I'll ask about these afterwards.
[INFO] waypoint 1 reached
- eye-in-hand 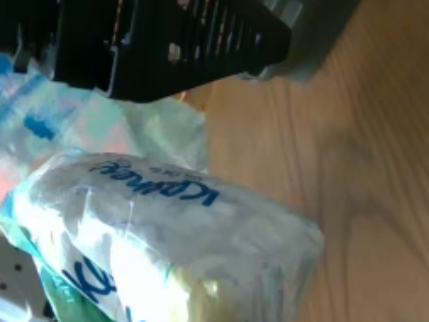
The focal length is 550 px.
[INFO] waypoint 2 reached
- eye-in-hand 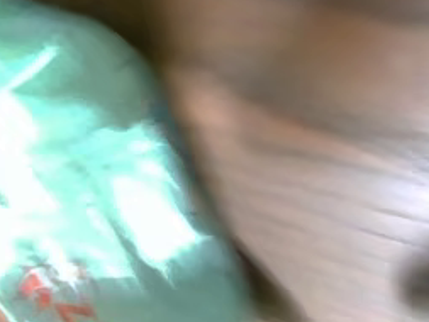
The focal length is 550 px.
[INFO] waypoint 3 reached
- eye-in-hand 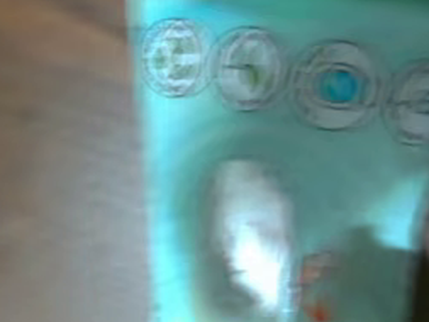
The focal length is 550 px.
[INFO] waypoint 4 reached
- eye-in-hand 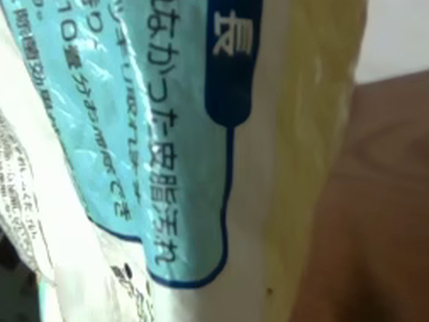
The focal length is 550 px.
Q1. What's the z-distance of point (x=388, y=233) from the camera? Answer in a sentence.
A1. I'd say 51.7 centimeters.

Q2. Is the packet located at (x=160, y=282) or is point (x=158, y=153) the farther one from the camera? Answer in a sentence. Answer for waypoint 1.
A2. Point (x=158, y=153) sits farther back.

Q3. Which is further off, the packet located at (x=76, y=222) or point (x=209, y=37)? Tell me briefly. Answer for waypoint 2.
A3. the packet located at (x=76, y=222)

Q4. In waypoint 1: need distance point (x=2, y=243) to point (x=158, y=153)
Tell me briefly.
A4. Around 64.2 centimeters.

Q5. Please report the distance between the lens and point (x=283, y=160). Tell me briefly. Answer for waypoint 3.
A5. Somewhere near 10.0 centimeters.

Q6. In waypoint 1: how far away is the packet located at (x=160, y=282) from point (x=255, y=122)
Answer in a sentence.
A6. My estimate is 59.3 centimeters.

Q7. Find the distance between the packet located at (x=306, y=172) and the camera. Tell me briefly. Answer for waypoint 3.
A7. Close to 10.0 centimeters.

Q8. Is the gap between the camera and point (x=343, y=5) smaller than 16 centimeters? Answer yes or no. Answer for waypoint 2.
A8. Yes.

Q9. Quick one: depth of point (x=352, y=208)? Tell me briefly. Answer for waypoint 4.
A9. 58.1 centimeters from the camera.

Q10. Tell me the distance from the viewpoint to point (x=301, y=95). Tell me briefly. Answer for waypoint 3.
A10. 9.5 centimeters, roughly.

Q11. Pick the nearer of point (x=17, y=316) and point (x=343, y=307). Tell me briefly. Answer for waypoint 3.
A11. point (x=343, y=307)

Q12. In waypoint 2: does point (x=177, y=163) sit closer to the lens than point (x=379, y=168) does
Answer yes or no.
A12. No.

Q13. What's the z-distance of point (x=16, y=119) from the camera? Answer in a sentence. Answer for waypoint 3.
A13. It's about 15.2 centimeters away.

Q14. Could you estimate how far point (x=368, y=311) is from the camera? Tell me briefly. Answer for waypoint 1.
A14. 32.3 centimeters or so.

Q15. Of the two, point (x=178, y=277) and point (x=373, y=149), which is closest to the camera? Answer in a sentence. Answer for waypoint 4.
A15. Point (x=178, y=277) is in front.

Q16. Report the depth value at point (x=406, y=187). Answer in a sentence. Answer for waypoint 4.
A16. Point (x=406, y=187) sits about 53.9 centimeters away.

